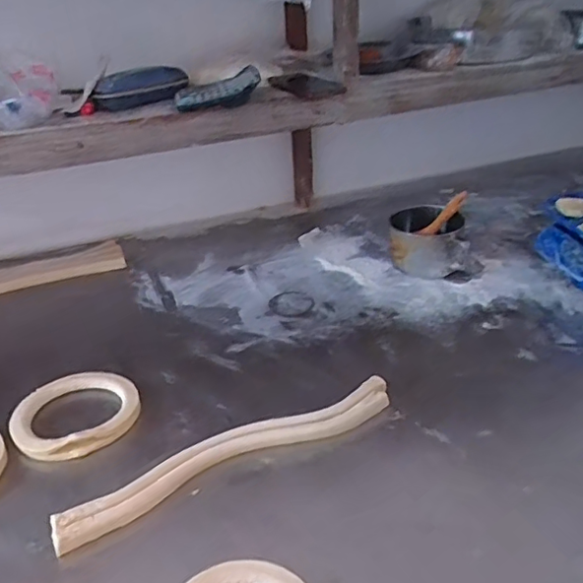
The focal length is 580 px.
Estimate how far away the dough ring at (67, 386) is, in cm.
83.2
